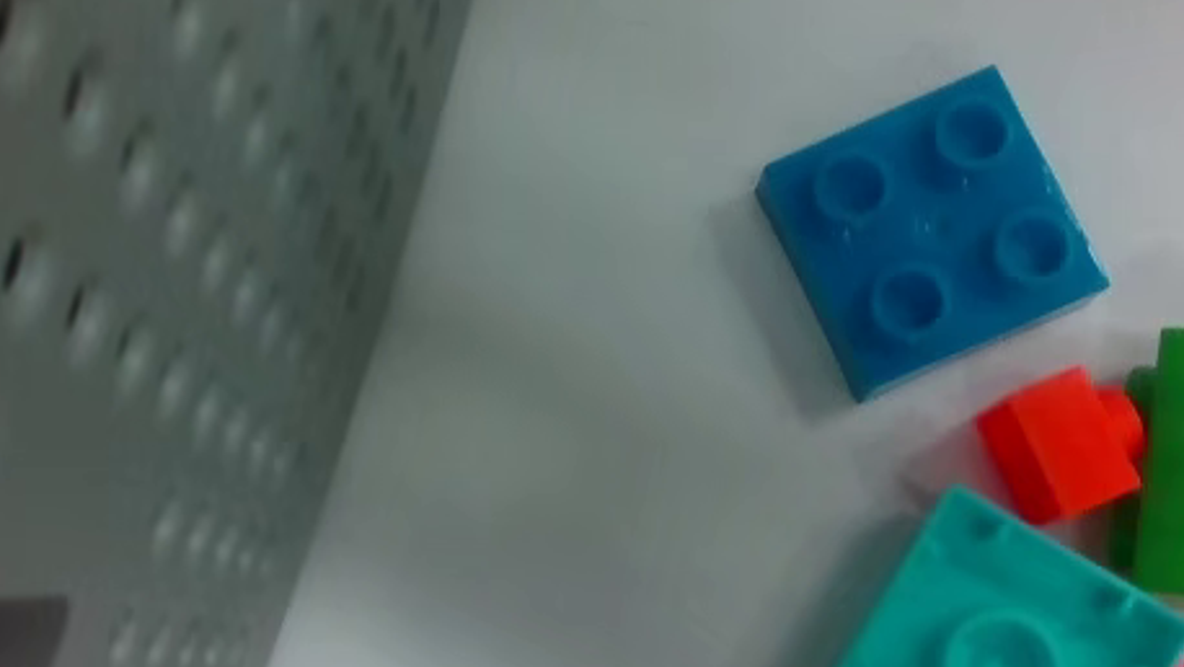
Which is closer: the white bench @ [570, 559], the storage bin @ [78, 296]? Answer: Of the white bench @ [570, 559] and the storage bin @ [78, 296], the one in front from the camera's view is the storage bin.
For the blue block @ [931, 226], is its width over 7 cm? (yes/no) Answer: No
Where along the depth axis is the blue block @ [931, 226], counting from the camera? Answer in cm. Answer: The photo places the blue block @ [931, 226] at a depth of 19.0 cm.
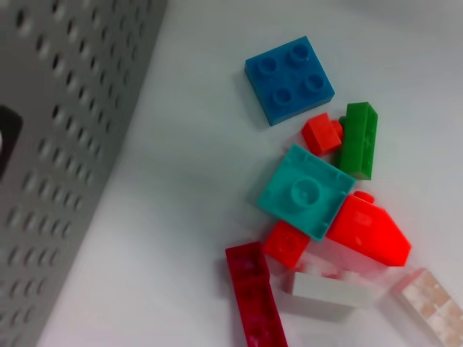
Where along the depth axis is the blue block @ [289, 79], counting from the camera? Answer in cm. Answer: The photo places the blue block @ [289, 79] at a depth of 19.6 cm.
